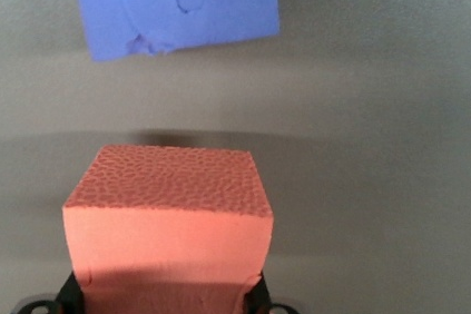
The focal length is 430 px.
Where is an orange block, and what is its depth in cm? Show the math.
Position in the image: (169, 224)
Edge pixels: (74, 268), (261, 268)
Apparent size = 261 - 74 = 187 px
Real size ≈ 5.6 cm
Distance = focal length × real size / apparent size = 430 × 5.6 / 187 = 12.9 cm
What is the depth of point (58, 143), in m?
0.207
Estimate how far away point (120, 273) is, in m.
0.128
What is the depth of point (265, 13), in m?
0.135
